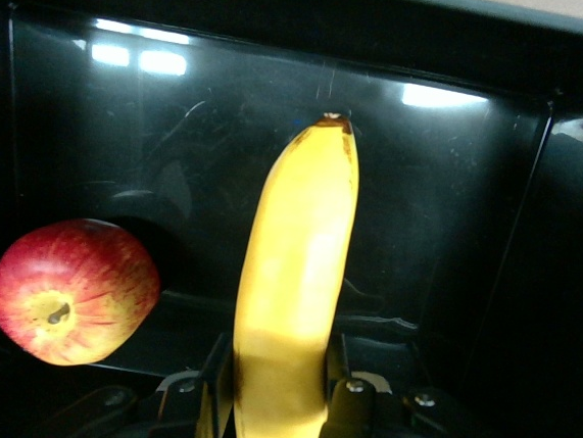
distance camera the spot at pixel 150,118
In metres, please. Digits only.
0.225

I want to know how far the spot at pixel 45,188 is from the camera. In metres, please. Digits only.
0.239

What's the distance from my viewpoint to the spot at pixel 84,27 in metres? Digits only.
0.213

